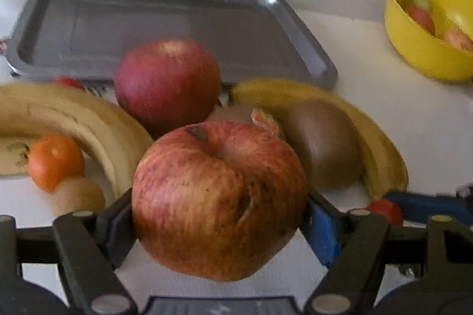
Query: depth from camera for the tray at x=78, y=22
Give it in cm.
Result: about 35.0 cm
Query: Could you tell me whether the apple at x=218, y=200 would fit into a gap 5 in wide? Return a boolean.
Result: true
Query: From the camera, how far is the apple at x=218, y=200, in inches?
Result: about 4.3 in
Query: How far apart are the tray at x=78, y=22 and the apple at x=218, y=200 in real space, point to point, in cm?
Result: about 30.0 cm
